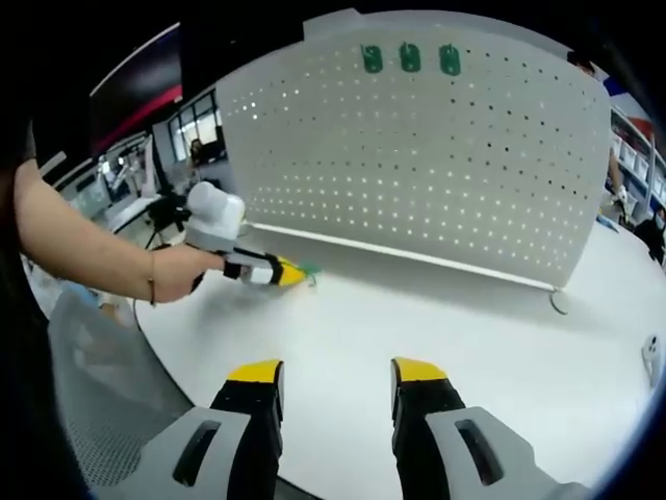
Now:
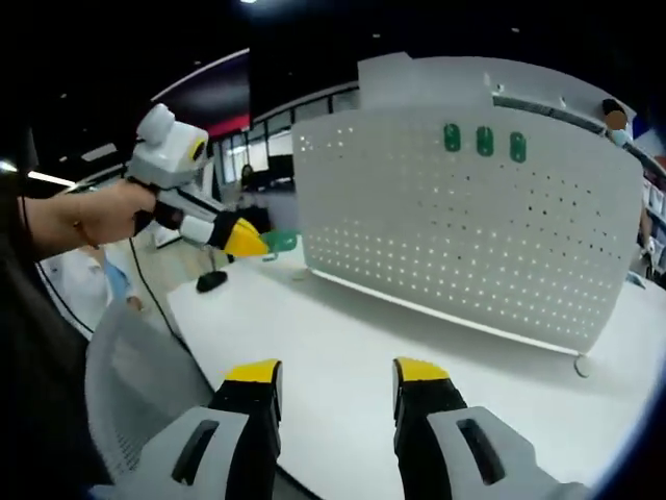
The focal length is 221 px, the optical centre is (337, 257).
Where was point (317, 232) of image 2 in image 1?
[257, 183]
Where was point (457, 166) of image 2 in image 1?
[381, 85]
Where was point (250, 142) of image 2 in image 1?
[198, 117]
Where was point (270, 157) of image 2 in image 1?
[218, 128]
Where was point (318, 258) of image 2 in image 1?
[262, 211]
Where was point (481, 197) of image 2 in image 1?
[414, 114]
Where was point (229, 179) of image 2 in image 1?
[181, 157]
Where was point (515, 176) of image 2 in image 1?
[451, 90]
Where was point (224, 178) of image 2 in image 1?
[176, 158]
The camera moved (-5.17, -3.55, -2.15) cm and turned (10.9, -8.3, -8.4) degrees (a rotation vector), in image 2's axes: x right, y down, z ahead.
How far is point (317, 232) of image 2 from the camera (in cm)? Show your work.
Match in image 1: (257, 183)
Lens distortion: too large to triangulate
Estimated depth ≈ 50.8 cm
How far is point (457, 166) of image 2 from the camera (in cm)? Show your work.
Match in image 1: (381, 85)
Lens distortion: too large to triangulate
Estimated depth ≈ 27.1 cm
